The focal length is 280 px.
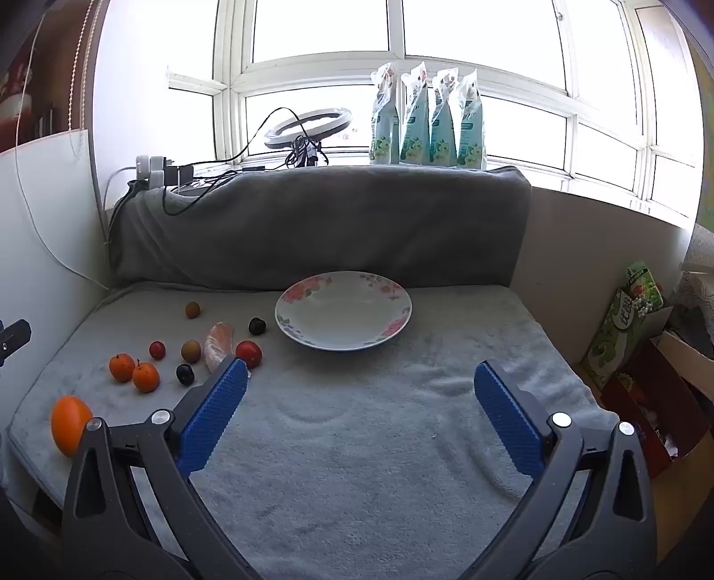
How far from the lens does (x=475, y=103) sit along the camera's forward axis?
0.44m

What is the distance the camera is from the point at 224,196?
36.1cm

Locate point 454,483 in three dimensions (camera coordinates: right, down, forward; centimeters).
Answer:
(7.6, 16.0, 16.5)

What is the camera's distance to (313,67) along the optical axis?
83.8 centimetres

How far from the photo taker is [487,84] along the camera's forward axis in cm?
84.7

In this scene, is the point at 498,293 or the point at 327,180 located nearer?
the point at 327,180

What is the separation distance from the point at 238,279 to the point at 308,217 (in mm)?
169

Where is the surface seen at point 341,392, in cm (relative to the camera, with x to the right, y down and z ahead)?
(-1.8, 11.3, 26.6)

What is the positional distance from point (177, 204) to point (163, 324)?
19.4 centimetres

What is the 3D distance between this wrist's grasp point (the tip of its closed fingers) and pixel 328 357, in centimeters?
19.4

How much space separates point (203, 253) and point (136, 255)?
7.49 inches

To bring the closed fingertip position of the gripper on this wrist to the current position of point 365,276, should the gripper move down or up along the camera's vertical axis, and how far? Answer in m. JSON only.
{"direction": "up", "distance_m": 0.046}

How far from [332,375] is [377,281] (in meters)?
0.17

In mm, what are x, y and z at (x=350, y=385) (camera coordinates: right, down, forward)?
(-9, 108, 274)

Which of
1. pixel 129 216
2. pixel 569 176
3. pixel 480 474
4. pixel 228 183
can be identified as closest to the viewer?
pixel 480 474

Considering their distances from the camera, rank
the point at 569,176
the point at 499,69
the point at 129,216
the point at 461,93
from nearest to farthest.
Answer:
the point at 129,216
the point at 461,93
the point at 499,69
the point at 569,176

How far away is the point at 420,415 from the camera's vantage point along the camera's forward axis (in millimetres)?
232

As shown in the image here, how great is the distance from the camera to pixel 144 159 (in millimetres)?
373

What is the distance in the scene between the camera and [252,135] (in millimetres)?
1036

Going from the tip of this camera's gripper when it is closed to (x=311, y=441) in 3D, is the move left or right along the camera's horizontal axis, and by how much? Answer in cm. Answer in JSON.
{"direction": "left", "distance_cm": 4.3}

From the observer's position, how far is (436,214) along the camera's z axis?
38.5cm

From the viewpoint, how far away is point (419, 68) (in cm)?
42.8

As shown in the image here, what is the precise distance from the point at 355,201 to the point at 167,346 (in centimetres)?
34.5

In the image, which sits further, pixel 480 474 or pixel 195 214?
pixel 195 214

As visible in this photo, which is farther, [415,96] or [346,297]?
[415,96]

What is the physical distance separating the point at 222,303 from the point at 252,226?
0.462ft

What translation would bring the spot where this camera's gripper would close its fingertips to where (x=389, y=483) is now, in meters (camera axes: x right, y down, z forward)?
(0.023, 0.121, 0.043)
